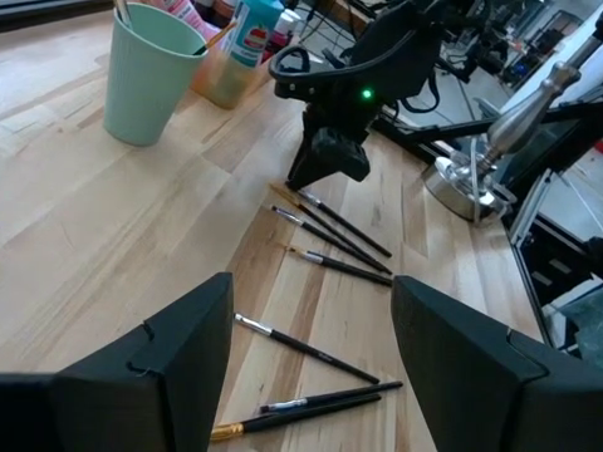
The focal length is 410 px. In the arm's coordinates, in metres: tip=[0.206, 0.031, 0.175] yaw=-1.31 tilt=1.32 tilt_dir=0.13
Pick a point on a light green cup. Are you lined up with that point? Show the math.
Light green cup: at (156, 68)
Where the gripper would land, going straight down: below the picture
Error right in the picture ≈ -0.094 m
Error up in the picture ≈ 0.270 m
Picture right, in the arm's axes = (cos(yaw), sin(yaw)) = (cos(-1.31), sin(-1.31)) = (0.258, -0.966)
Picture up, in the arm's axes = (-sin(yaw), cos(yaw)) = (0.966, 0.258)
Move = error right × picture right + error up × picture up = -0.094 × (0.258, -0.966) + 0.270 × (0.966, 0.258) = (0.237, 0.160) m
Target = tip + move = (0.206, 0.031) + (0.237, 0.160) = (0.443, 0.191) m
Length of the move = √(0.237² + 0.160²) = 0.286 m
Lined up (within 0.02 m)? 0.286 ≥ 0.02, so no
